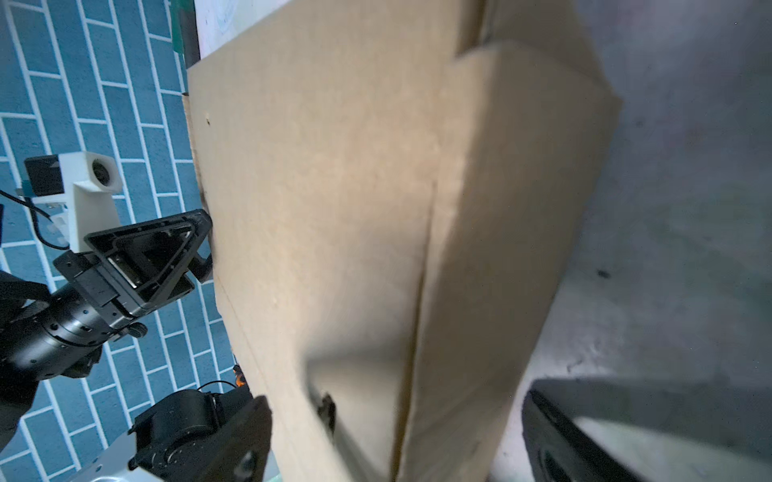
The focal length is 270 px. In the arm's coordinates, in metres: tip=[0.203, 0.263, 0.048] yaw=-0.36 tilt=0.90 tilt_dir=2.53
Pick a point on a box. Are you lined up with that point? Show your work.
Box: pixel (400, 131)
Going straight down, the gripper lands at: (391, 404)
Error right in the image: about 0.022 m
Error up in the image: about 0.080 m
Image right, in the arm's axes = (cos(yaw), sin(yaw)) = (cos(-0.36), sin(-0.36)) = (0.936, -0.352)
Image up, in the arm's axes = (-sin(yaw), cos(yaw)) = (0.352, 0.936)
Move = error right * image right + error up * image up = 0.022 * (0.936, -0.352) + 0.080 * (0.352, 0.936) = (0.049, 0.067) m
New position = tip + move = (0.203, 0.263) + (0.049, 0.067) = (0.252, 0.330) m
Length of the move = sqrt(0.049^2 + 0.067^2) = 0.083 m
Lined up (within 0.02 m)? 0.083 >= 0.02, so no
